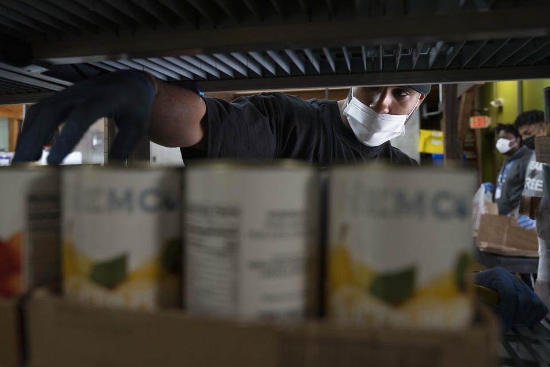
Operator: Looking at the picture, what's the actual width of the blue latex glove @ (x=85, y=112)?
Robot: Approximately 101 mm.
Operator: Is the person wearing white face mask @ (x=242, y=135) or is the white face mask @ (x=374, y=123) the farther one from the camera?
Robot: The white face mask.
Operator: Find which of the black sleeve @ (x=242, y=127) and the blue latex glove @ (x=85, y=112) lies farther from the camera.
Robot: The black sleeve.
